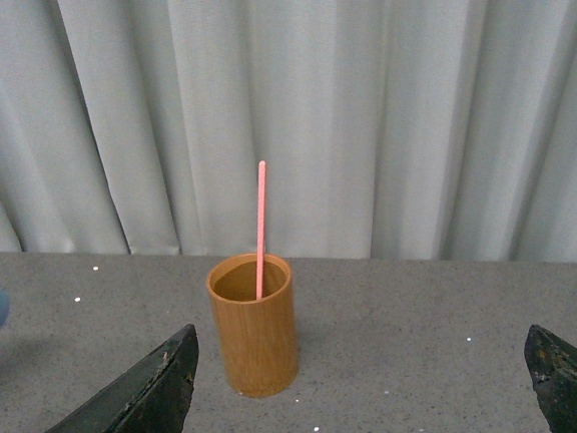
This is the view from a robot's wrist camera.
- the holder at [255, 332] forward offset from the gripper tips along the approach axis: 0.203 m.
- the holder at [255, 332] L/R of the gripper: Left.
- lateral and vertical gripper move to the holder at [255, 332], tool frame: 0.069 m to the left; 0.184 m down.
